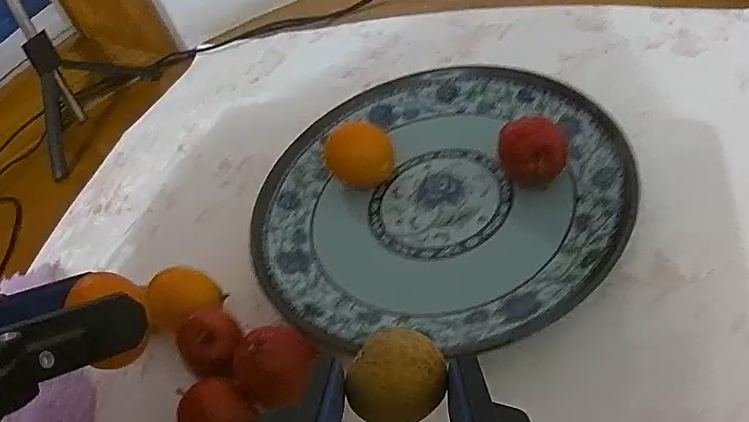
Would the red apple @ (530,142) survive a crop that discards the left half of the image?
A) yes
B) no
A
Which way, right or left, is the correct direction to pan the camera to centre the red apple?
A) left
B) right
B
